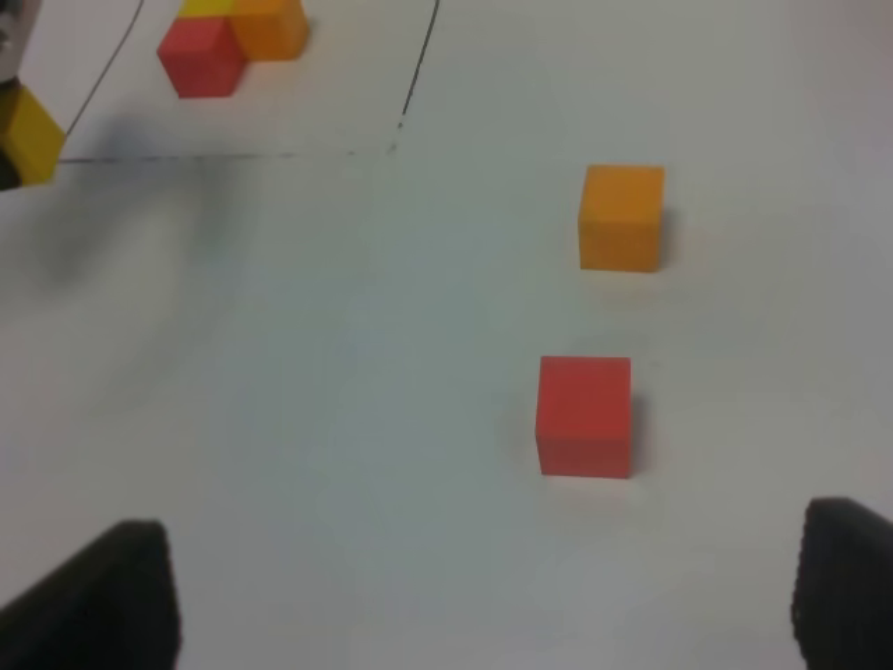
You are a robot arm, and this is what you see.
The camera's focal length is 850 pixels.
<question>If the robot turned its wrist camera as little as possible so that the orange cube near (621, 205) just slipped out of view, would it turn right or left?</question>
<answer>Left</answer>
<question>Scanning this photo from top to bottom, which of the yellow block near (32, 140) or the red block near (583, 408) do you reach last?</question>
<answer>The red block</answer>
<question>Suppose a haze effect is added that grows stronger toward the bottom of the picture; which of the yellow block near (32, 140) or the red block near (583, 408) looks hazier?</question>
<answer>The red block</answer>
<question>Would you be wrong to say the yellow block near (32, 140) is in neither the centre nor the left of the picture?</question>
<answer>Yes</answer>
